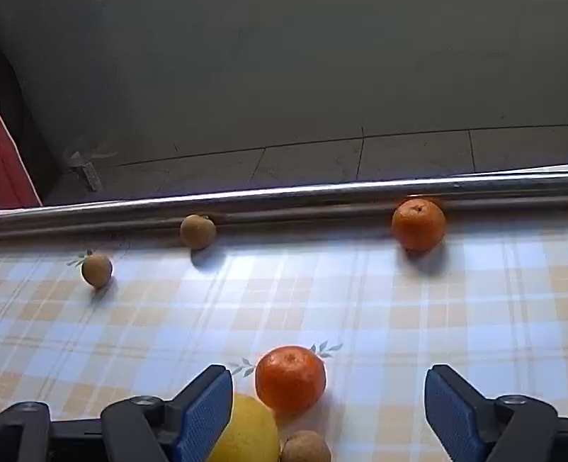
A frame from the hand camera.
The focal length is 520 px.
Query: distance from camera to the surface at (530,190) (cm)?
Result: around 35.3cm
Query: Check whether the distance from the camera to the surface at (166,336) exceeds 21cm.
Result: yes
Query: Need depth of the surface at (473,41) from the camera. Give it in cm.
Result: around 121.0cm
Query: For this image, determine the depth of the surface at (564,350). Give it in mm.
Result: around 263mm
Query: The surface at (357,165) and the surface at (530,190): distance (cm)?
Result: around 102.4cm
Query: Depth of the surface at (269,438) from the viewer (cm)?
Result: around 23.4cm
